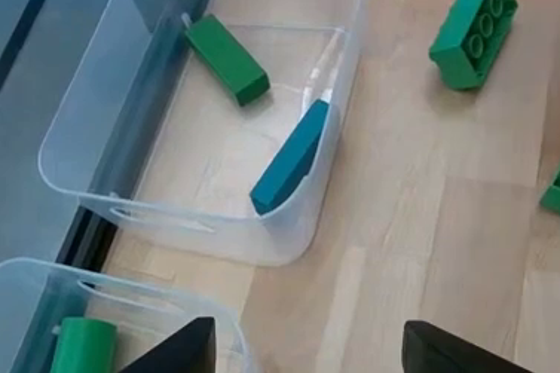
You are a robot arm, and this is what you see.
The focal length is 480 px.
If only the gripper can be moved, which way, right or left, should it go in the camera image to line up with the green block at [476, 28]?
right
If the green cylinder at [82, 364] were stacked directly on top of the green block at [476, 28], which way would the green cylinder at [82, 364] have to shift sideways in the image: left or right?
right
